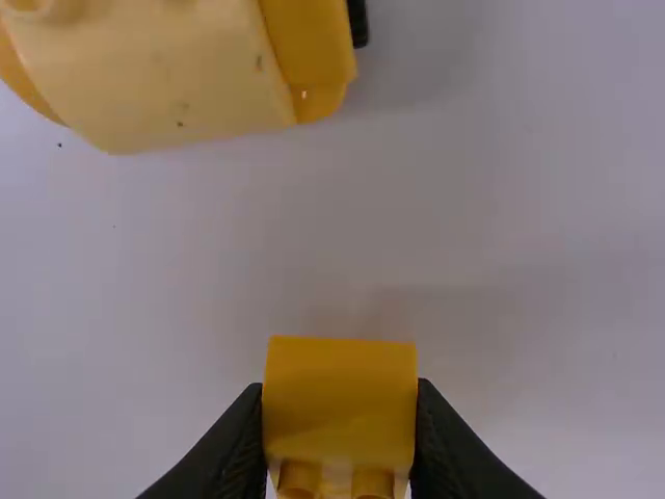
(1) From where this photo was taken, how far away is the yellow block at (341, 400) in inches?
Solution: 3.2 inches
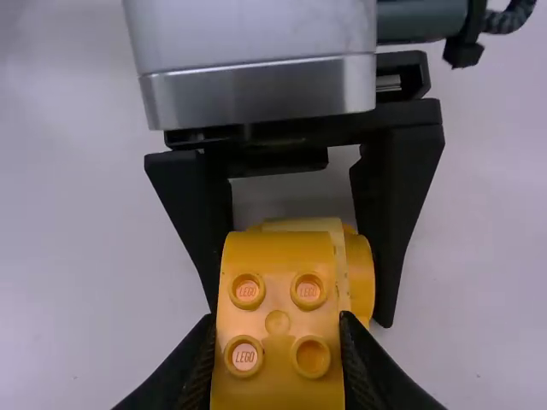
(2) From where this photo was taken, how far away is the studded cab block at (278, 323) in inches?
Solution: 3.4 inches
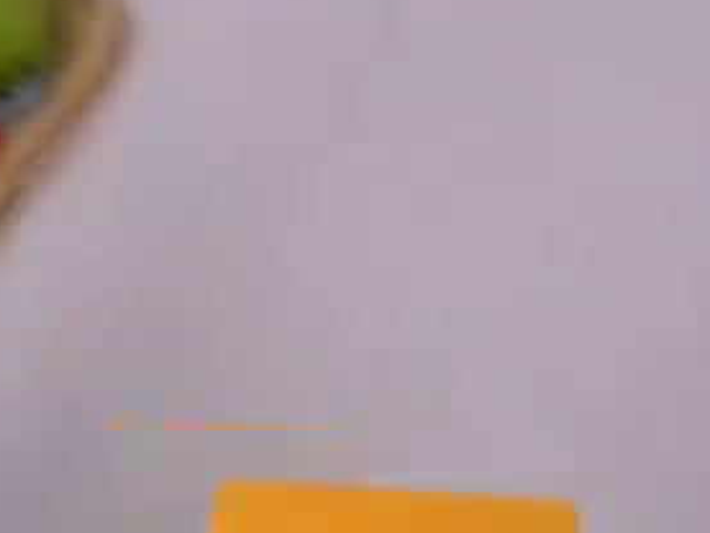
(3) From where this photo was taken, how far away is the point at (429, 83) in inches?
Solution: 12.5 inches
